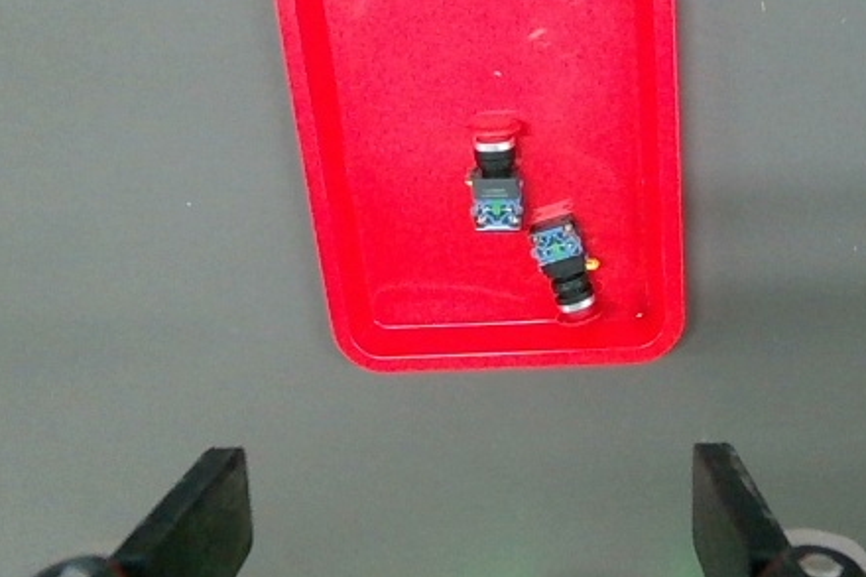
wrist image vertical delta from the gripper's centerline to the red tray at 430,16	Up: 163mm
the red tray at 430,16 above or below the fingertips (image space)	Above
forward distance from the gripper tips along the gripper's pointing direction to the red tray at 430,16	386mm
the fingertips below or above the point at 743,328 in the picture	Below
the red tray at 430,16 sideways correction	Left: 55mm
